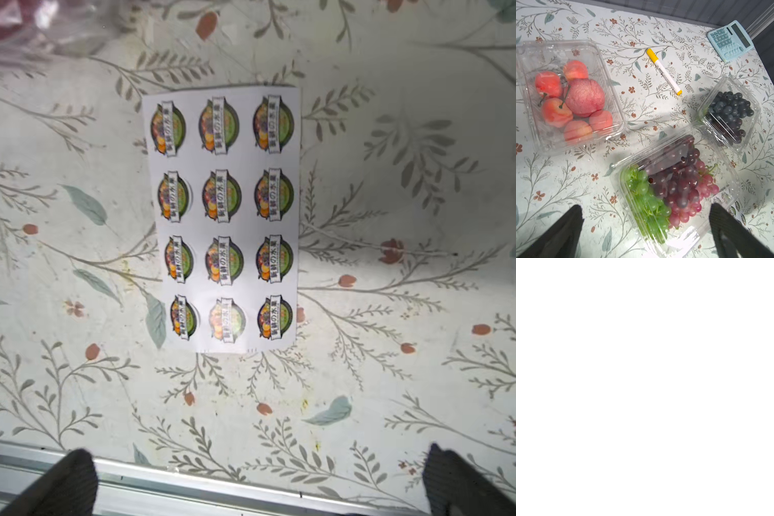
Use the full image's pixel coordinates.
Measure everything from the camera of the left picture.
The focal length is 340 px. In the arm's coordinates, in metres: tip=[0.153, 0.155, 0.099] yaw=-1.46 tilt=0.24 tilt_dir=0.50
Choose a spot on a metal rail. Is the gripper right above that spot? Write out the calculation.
Metal rail: at (162, 494)
Where the gripper would land: (285, 332)
Offset right in the image: about -0.078 m
Offset up in the image: about -0.109 m
Image right, in the arm's axes = (cos(yaw), sin(yaw)) = (cos(-1.46), sin(-1.46)) = (0.111, -0.994)
Image up, in the arm's axes = (-sin(yaw), cos(yaw)) = (0.994, 0.111)
Move = offset right * image right + offset up * image up = -0.078 * (0.111, -0.994) + (-0.109) * (0.994, 0.111) = (-0.117, 0.065) m
Target = tip + move = (0.153, 0.155) + (-0.117, 0.065) = (0.036, 0.220) m
Length of the move = sqrt((-0.117)^2 + 0.065^2) = 0.134 m
Lined up (within 0.02 m)? 0.134 >= 0.02, so no
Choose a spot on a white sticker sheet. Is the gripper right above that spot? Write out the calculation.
White sticker sheet: at (225, 219)
Where the gripper would land: (285, 332)
Offset right in the image: about -0.030 m
Offset up in the image: about 0.056 m
Image right, in the arm's axes = (cos(yaw), sin(yaw)) = (cos(-1.46), sin(-1.46)) = (0.111, -0.994)
Image up, in the arm's axes = (-sin(yaw), cos(yaw)) = (0.994, 0.111)
Move = offset right * image right + offset up * image up = -0.030 * (0.111, -0.994) + 0.056 * (0.994, 0.111) = (0.052, 0.036) m
Target = tip + move = (0.153, 0.155) + (0.052, 0.036) = (0.205, 0.191) m
Length of the move = sqrt(0.052^2 + 0.036^2) = 0.063 m
Lined up (within 0.02 m)? 0.063 >= 0.02, so no
